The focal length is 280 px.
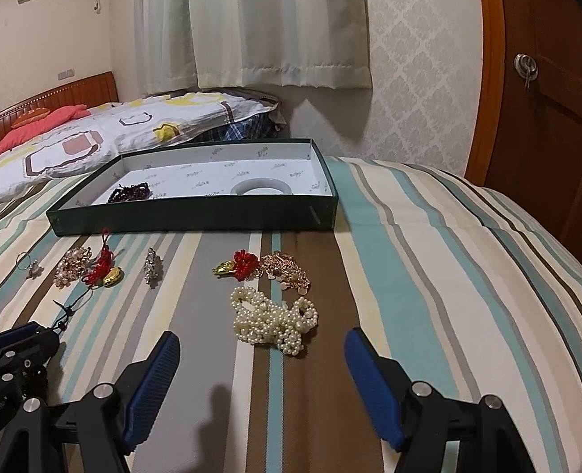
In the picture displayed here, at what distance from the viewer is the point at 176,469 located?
0.08m

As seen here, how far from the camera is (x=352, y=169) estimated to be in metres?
0.40

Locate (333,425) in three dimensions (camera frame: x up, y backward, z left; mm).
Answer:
(-91, -109, -24)

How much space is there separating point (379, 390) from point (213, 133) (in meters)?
0.92

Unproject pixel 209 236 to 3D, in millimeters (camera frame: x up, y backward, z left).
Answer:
(0, -243, 75)

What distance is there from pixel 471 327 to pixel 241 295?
6.77 inches

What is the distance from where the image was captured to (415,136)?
0.73 meters

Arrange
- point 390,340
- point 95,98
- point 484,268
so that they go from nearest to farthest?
point 390,340, point 484,268, point 95,98

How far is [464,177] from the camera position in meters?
0.67

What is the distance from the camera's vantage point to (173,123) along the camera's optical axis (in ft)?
2.49

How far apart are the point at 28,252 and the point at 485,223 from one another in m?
0.58

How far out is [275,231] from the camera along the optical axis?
0.833 feet

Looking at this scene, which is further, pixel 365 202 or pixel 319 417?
pixel 365 202

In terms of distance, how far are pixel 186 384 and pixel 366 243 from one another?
0.612ft

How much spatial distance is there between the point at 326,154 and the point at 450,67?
55.5 cm

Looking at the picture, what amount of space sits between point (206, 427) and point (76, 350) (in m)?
0.11

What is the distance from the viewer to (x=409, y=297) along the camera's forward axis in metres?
0.19

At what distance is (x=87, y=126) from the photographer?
77.1 cm

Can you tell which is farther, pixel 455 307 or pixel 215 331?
pixel 455 307

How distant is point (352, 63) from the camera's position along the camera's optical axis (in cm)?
68.6

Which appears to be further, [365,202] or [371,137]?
[371,137]

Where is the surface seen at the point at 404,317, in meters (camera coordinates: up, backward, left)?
(-0.053, -0.171, -0.079)

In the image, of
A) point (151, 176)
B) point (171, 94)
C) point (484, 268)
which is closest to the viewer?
point (484, 268)
